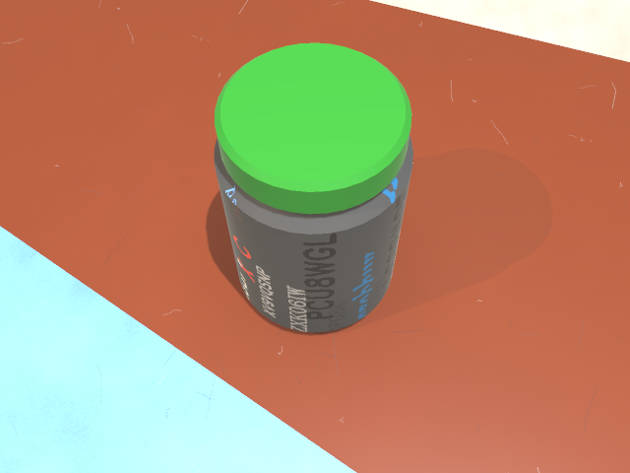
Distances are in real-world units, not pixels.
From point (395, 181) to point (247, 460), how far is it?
11.5cm

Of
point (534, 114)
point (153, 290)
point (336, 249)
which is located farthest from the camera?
point (534, 114)

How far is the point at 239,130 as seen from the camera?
195 mm

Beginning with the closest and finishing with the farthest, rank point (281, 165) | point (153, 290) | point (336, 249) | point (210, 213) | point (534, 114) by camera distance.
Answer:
point (281, 165) < point (336, 249) < point (153, 290) < point (210, 213) < point (534, 114)

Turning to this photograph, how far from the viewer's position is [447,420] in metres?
0.248

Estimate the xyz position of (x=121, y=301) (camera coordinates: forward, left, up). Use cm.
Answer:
(27.5, 8.0, -2.7)

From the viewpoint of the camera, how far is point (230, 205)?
0.688ft

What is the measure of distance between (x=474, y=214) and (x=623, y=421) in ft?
0.336

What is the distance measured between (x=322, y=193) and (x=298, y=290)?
5.5 centimetres

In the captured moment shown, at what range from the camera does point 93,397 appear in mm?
253

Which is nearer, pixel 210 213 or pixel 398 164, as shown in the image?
pixel 398 164

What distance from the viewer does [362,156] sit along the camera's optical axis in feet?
0.621

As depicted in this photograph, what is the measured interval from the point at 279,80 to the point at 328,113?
20 millimetres

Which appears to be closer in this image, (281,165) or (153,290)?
(281,165)

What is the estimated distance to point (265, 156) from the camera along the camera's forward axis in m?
0.190

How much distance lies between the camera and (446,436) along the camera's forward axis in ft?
0.803

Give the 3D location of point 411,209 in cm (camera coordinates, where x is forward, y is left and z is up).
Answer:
(29.8, -4.3, 1.2)

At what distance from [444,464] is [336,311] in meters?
0.067

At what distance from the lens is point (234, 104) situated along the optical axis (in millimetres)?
200

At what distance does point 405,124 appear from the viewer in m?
0.196

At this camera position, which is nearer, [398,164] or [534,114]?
[398,164]

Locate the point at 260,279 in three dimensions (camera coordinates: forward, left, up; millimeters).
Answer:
(237, 20, -15)

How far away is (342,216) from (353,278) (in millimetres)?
37
